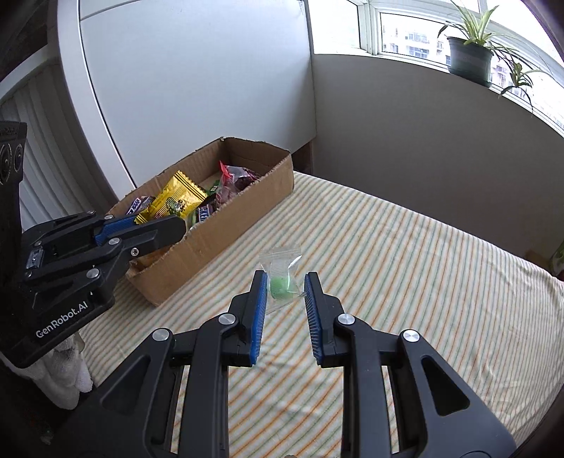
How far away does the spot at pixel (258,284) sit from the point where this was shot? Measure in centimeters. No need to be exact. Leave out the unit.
10
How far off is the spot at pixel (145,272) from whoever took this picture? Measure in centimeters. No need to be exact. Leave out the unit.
17
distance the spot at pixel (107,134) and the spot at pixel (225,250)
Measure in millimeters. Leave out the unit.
264
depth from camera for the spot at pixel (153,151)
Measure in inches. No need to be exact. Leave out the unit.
13
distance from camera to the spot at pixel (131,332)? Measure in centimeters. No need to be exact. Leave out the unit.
18
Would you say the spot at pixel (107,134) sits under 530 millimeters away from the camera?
yes
